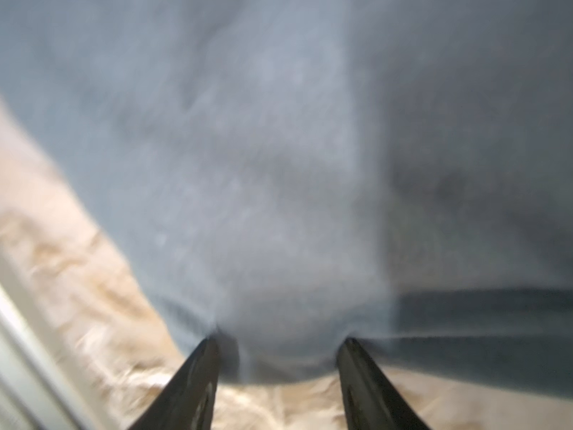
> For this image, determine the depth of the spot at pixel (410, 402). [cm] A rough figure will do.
It's roughly 12 cm from the lens.
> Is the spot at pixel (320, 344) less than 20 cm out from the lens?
Yes
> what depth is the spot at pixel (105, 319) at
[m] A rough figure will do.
Depth: 0.11 m.
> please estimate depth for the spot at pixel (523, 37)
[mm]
The spot at pixel (523, 37) sits about 64 mm away.
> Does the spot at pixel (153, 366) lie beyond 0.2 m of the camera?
No
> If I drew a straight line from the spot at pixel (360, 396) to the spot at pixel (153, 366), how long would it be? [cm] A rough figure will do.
The distance is about 10 cm.
